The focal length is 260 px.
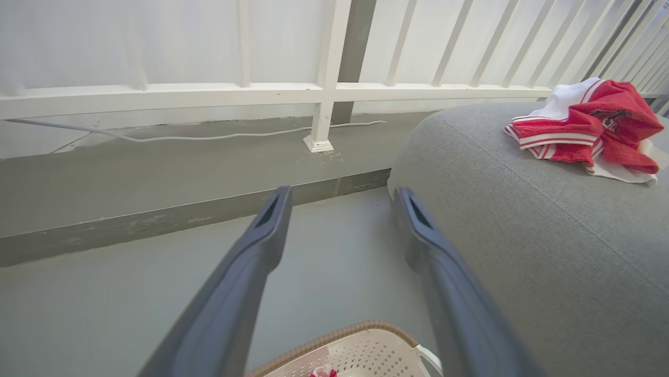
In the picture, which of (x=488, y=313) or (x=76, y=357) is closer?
(x=488, y=313)

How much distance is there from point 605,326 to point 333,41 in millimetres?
657

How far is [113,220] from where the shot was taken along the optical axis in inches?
18.65

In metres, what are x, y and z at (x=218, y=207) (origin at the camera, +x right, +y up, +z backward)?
(-0.254, -0.062, -0.563)

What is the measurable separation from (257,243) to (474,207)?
413 mm

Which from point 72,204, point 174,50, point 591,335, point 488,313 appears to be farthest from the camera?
point 174,50

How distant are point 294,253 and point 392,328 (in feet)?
0.919

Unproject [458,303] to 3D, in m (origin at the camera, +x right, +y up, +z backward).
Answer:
(0.031, -0.031, -0.063)

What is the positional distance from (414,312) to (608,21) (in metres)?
1.615

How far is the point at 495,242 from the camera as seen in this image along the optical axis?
0.379 meters

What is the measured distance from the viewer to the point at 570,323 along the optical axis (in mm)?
301

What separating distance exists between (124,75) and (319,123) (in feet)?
1.726

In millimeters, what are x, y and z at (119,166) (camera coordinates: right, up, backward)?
(-494, 30, -574)

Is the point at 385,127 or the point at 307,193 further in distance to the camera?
the point at 385,127

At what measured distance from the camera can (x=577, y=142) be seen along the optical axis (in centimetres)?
34.2

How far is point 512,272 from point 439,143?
0.235m

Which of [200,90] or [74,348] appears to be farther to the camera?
[200,90]

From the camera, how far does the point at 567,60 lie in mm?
1119

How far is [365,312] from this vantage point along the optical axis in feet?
1.619

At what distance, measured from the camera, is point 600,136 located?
1.165ft

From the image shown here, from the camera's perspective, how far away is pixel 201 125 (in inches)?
29.81

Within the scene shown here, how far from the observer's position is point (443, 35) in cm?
97.6

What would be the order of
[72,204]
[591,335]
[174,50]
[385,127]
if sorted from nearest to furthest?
1. [591,335]
2. [72,204]
3. [174,50]
4. [385,127]
